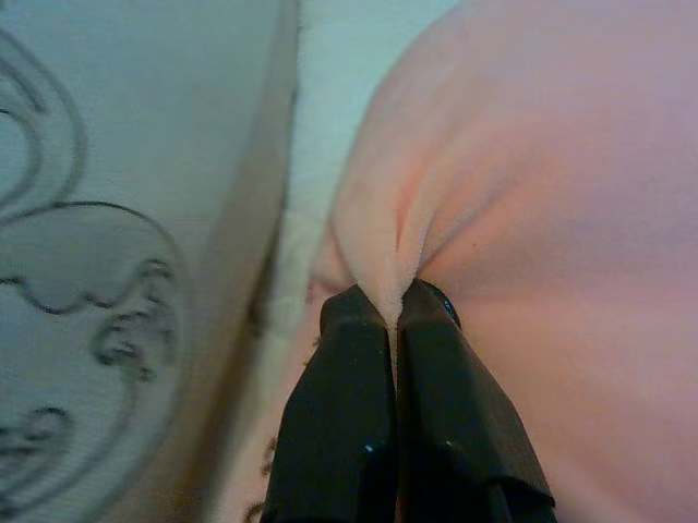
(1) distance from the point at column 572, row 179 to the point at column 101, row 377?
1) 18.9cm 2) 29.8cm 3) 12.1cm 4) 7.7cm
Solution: 3
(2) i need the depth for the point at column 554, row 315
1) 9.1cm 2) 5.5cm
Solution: 1
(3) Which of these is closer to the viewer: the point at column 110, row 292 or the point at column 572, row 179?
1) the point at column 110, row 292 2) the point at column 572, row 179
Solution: 2
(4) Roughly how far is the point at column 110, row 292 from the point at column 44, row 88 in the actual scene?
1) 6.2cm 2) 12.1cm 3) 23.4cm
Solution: 1
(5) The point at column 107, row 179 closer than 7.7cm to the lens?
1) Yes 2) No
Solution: 2
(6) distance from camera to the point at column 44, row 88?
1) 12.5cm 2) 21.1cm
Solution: 1
